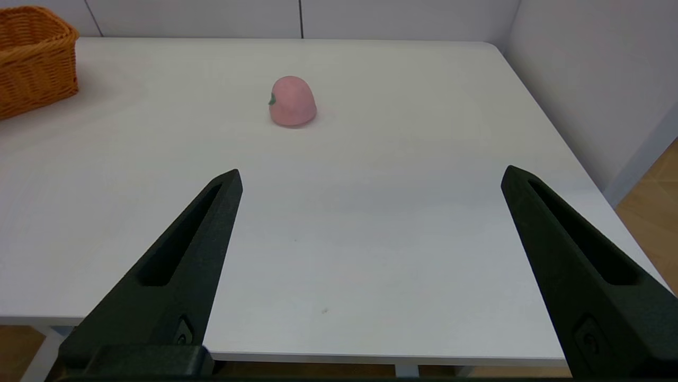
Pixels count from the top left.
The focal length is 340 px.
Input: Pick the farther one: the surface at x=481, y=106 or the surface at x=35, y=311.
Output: The surface at x=481, y=106
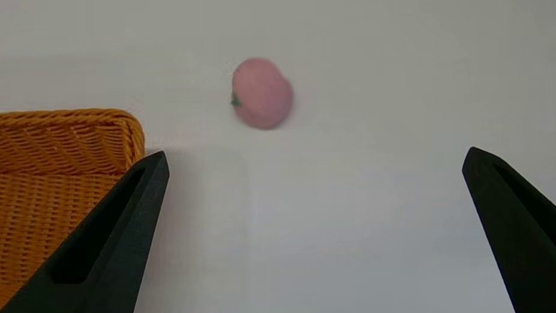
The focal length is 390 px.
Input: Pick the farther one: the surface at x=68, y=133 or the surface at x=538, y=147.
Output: The surface at x=538, y=147
